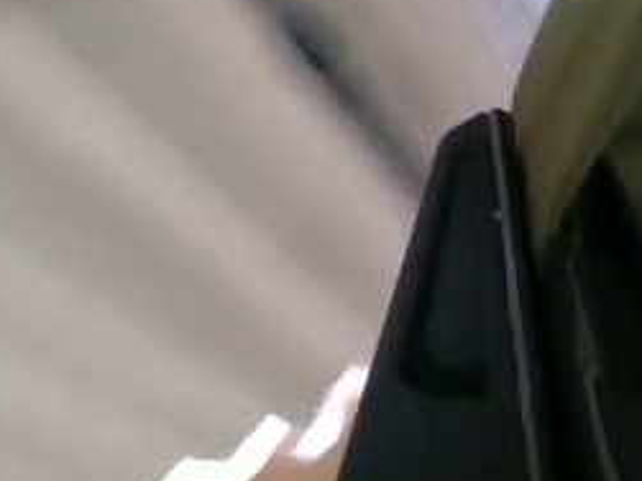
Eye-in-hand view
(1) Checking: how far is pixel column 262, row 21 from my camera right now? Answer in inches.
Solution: 35.7 inches.
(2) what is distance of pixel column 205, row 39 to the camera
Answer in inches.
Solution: 36.3 inches.
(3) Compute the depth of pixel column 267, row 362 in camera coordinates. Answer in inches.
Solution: 55.0 inches.
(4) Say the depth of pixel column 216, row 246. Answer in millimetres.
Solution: 1175 millimetres.
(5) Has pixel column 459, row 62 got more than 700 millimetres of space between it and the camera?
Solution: Yes.
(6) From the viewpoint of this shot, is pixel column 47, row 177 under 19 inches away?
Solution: No.
